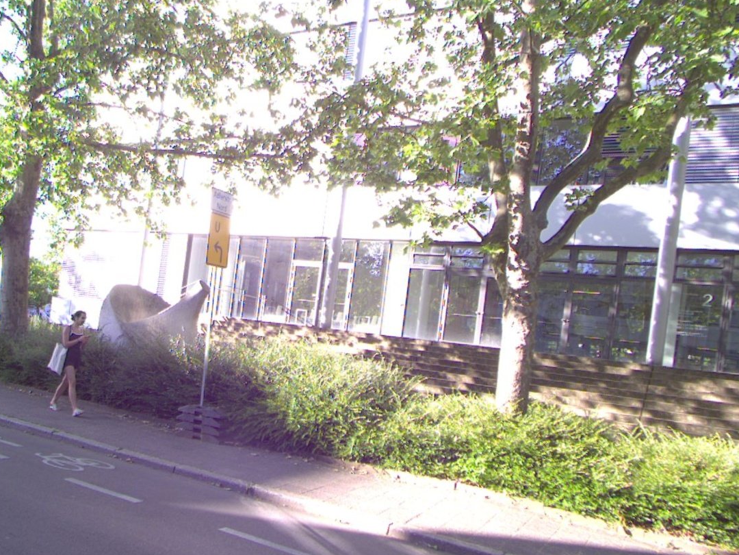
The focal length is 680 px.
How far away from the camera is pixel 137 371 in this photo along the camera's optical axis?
1047cm

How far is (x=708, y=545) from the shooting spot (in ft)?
24.0

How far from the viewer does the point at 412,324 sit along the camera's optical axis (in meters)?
23.5

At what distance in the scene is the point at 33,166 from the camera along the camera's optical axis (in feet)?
42.9

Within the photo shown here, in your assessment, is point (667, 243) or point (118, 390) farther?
point (667, 243)

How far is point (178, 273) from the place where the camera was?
2692 cm

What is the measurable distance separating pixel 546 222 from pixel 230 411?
4.92 meters

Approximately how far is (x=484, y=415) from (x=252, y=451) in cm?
310

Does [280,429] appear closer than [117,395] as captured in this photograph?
Yes

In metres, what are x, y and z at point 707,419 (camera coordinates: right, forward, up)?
(6.20, 13.57, -2.59)

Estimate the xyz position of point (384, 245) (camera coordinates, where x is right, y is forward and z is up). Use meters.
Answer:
(0.51, 28.72, 1.24)

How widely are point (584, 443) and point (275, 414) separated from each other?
394 cm

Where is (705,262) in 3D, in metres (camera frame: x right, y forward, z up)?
(10.70, 24.06, 0.39)

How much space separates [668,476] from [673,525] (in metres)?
0.50

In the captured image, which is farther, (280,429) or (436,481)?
(280,429)

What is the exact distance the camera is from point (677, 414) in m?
13.8

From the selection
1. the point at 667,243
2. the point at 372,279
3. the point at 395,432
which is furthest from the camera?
the point at 372,279

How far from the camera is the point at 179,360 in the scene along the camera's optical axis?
1020 cm

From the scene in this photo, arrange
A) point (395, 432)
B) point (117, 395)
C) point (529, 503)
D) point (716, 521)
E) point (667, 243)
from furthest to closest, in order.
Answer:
point (667, 243), point (117, 395), point (395, 432), point (529, 503), point (716, 521)

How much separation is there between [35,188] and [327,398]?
317 inches

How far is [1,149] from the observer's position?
11.7 m

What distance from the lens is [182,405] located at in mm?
10097

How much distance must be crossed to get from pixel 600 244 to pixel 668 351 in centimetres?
334
